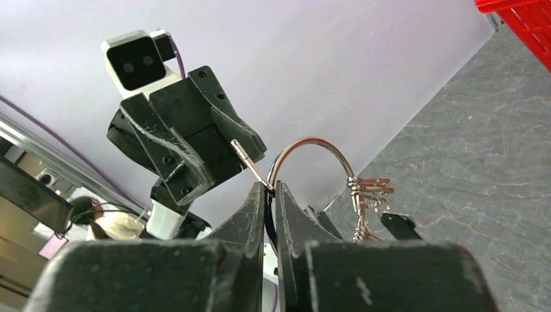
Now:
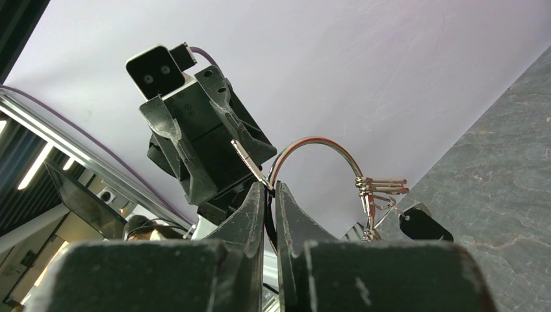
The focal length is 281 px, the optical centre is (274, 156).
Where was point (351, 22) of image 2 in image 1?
[311, 13]
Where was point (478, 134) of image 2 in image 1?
[416, 128]
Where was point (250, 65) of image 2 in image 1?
[209, 48]
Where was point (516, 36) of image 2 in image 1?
[450, 41]
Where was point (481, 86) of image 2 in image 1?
[421, 84]
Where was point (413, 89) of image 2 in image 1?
[364, 83]
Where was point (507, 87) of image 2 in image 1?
[441, 86]
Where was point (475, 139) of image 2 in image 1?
[414, 132]
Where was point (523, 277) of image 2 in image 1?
hidden
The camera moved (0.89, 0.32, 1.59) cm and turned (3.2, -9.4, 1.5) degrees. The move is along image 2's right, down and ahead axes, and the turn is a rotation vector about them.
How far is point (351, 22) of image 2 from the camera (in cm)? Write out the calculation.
Same point in image 1: (311, 13)
Lens distortion: small
With the camera's turn undone = (311, 13) rotated by (-3.2, 9.4, -1.5) degrees = (354, 26)
Shift in y = 26 - 22 = 4 px, too small to triangulate
Depth ≈ 65.1 cm
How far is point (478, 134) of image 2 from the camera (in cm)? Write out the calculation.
Same point in image 1: (416, 128)
Lens distortion: small
With the camera's turn undone = (416, 128) rotated by (-3.2, 9.4, -1.5) degrees = (478, 137)
Shift in y = 137 - 134 = 3 px, too small to triangulate
Depth ≈ 61.2 cm
